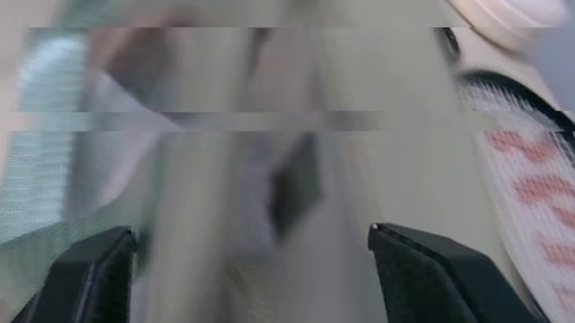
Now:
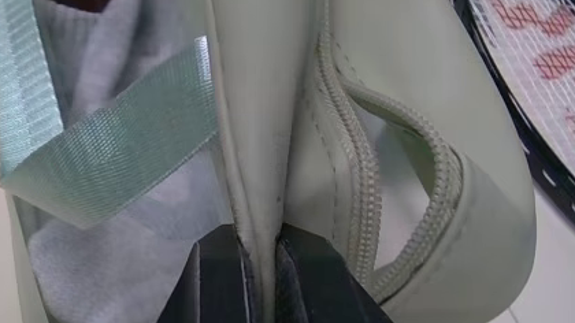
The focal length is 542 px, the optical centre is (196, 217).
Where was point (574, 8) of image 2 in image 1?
[557, 140]
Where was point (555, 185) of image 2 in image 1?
hidden
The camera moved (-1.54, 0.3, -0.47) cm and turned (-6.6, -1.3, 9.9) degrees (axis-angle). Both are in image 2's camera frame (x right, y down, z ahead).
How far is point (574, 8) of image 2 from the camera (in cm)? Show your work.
In image 1: (557, 140)
Lens distortion: too large to triangulate
Estimated depth ≈ 51.1 cm
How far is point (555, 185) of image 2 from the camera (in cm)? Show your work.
In image 1: hidden, so can't triangulate
Estimated depth ≈ 36.3 cm
